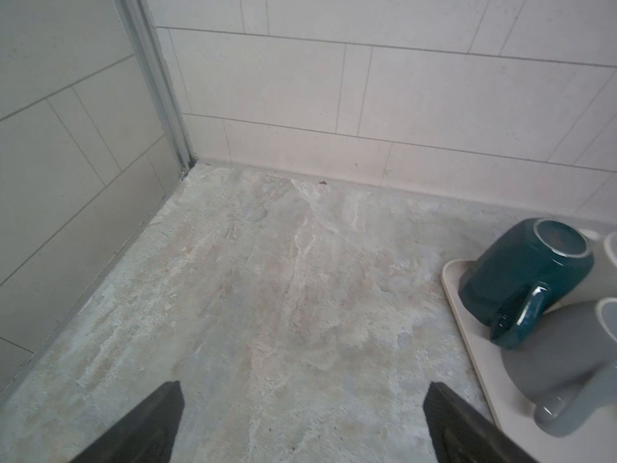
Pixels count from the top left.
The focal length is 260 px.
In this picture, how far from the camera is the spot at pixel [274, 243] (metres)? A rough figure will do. 0.39
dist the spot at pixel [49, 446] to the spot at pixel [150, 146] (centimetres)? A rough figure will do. 40
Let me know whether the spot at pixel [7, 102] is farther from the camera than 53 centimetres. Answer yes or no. no
